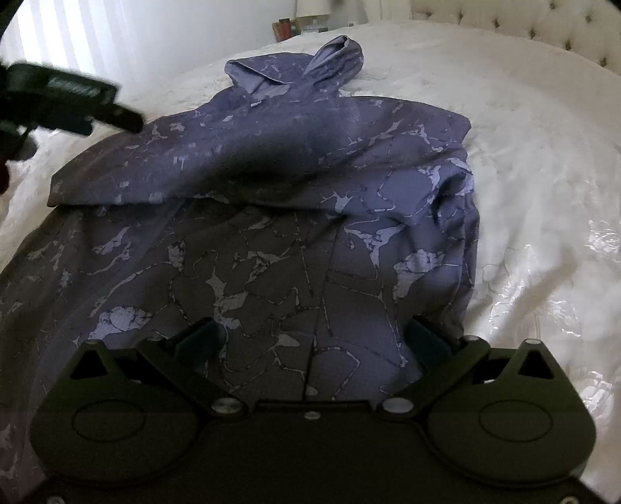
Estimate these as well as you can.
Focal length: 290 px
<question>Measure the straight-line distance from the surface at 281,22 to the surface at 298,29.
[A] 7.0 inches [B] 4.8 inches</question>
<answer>[B] 4.8 inches</answer>
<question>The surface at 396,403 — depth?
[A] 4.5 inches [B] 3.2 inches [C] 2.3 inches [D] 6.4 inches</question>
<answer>[C] 2.3 inches</answer>
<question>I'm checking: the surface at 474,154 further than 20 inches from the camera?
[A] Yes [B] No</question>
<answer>[B] No</answer>
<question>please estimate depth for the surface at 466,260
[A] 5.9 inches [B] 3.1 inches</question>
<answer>[A] 5.9 inches</answer>
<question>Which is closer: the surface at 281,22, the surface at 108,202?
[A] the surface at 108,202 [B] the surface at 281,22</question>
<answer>[A] the surface at 108,202</answer>
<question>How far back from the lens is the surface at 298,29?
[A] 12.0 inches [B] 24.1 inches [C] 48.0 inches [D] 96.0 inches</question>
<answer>[C] 48.0 inches</answer>
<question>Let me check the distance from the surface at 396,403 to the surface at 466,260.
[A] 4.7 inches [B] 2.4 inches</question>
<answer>[A] 4.7 inches</answer>
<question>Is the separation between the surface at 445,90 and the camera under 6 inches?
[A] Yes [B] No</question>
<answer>[B] No</answer>
